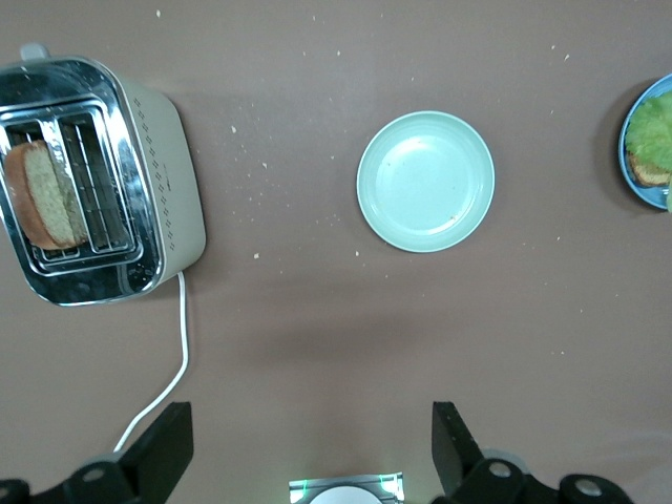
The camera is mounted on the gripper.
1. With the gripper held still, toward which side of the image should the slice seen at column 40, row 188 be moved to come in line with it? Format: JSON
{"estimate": "right"}
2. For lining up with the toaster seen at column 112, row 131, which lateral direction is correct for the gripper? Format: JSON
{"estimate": "left"}
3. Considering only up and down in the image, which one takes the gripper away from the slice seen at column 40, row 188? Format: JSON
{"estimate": "down"}
